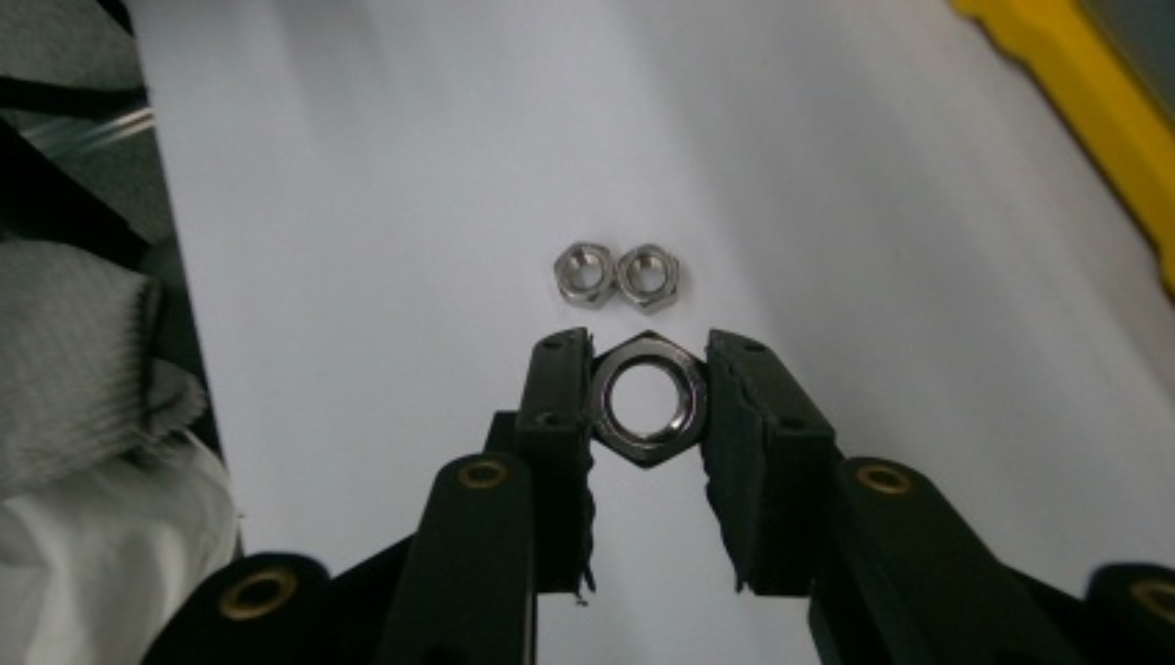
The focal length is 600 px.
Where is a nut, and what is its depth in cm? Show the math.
Pixel: (647, 270)
Edge pixels: (637, 251), (665, 306)
Size in the image = sqrt((665 - 637)^2 + (306 - 251)^2) = 62 px
Real size: about 2.2 cm
Depth = focal length * real size / size in the image = 600 * 2.2 / 62 = 21.3 cm
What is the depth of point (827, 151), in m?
0.22
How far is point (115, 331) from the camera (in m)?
0.30
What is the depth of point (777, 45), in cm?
23.9
